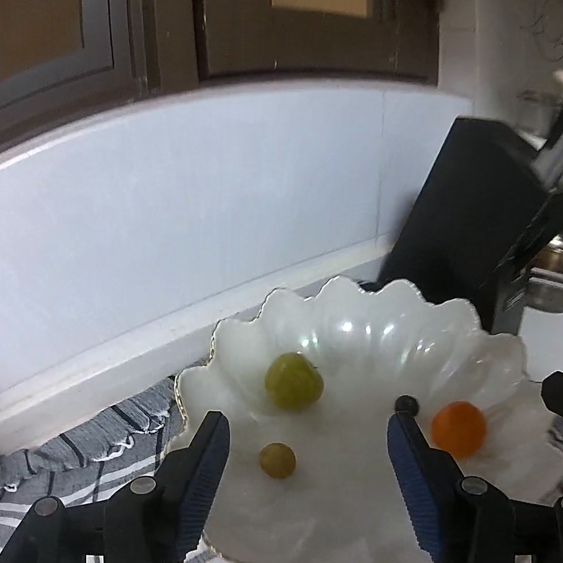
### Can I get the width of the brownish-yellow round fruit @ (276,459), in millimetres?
27 millimetres

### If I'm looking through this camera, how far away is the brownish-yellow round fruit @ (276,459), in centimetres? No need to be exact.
It's 24 centimetres away.

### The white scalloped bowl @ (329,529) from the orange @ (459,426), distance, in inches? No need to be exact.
The distance is about 5 inches.

